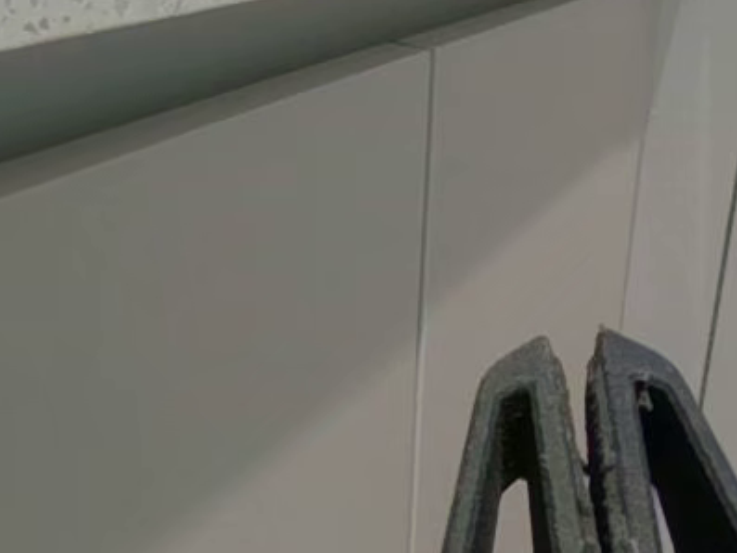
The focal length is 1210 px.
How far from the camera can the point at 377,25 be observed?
450 mm

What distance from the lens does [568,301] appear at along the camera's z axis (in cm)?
67.8

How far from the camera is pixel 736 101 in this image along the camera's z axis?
2.506 ft

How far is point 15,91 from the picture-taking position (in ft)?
0.945
